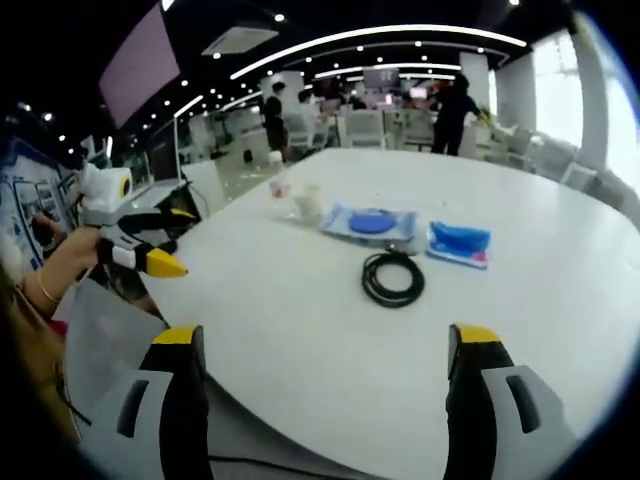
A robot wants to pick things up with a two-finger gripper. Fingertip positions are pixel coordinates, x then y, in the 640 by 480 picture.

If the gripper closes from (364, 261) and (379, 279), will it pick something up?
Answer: No

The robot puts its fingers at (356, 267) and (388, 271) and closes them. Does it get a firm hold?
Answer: Yes

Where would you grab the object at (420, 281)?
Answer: [[356, 272], [382, 275]]

